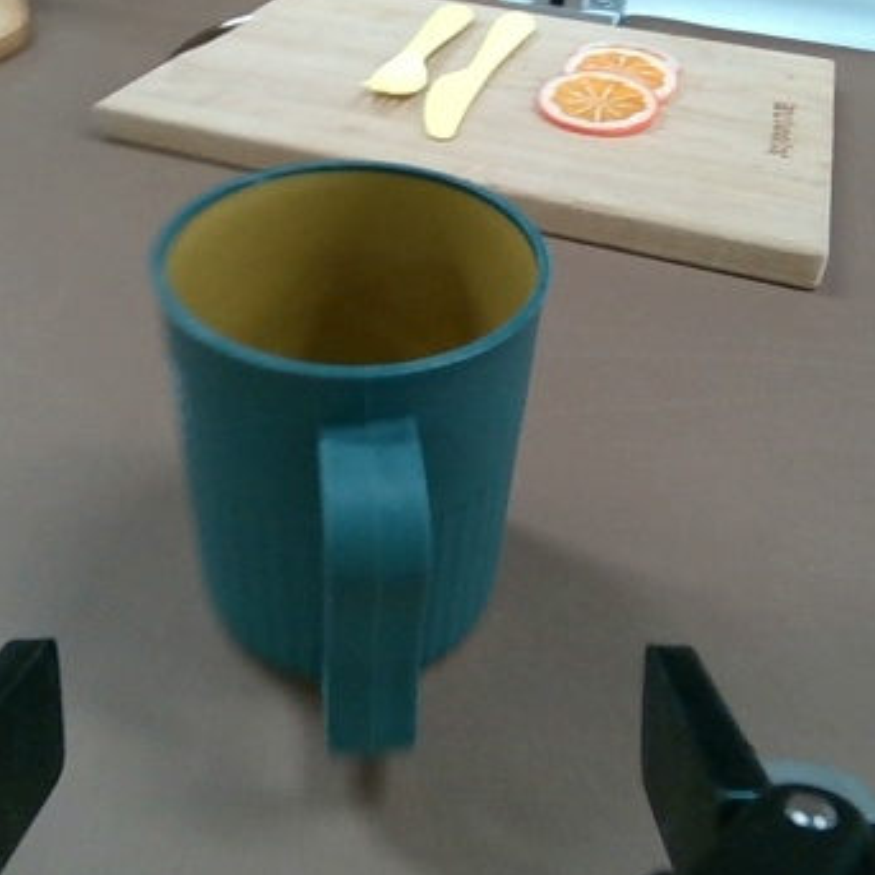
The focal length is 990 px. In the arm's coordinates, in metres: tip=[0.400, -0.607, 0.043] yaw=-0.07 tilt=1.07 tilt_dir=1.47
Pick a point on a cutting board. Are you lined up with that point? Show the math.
Cutting board: pixel (720, 187)
Where the gripper would land if lowered straight down: (350, 872)
Offset right in the image: about 0.145 m
Offset up in the image: about 0.281 m
Image right, in the arm's axes = (cos(yaw), sin(yaw)) = (cos(-0.07), sin(-0.07)) = (0.998, -0.070)
Image up, in the arm's axes = (-sin(yaw), cos(yaw)) = (0.070, 0.998)
Move = offset right * image right + offset up * image up = 0.145 * (0.998, -0.070) + 0.281 * (0.070, 0.998) = (0.164, 0.270) m
Target = tip + move = (0.400, -0.607) + (0.164, 0.270) = (0.564, -0.337) m
Length of the move = sqrt(0.164^2 + 0.270^2) = 0.316 m
Lined up (within 0.02 m)? 0.316 >= 0.02, so no
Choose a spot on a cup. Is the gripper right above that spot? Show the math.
Cup: pixel (350, 304)
Where the gripper would land if lowered straight down: (350, 872)
Offset right in the image: about -0.005 m
Offset up in the image: about 0.117 m
Image right, in the arm's axes = (cos(yaw), sin(yaw)) = (cos(-0.07), sin(-0.07)) = (0.998, -0.070)
Image up, in the arm's axes = (-sin(yaw), cos(yaw)) = (0.070, 0.998)
Move = offset right * image right + offset up * image up = -0.005 * (0.998, -0.070) + 0.117 * (0.070, 0.998) = (0.003, 0.117) m
Target = tip + move = (0.400, -0.607) + (0.003, 0.117) = (0.403, -0.490) m
Length of the move = sqrt(0.003^2 + 0.117^2) = 0.117 m
Lined up (within 0.02 m)? 0.117 >= 0.02, so no
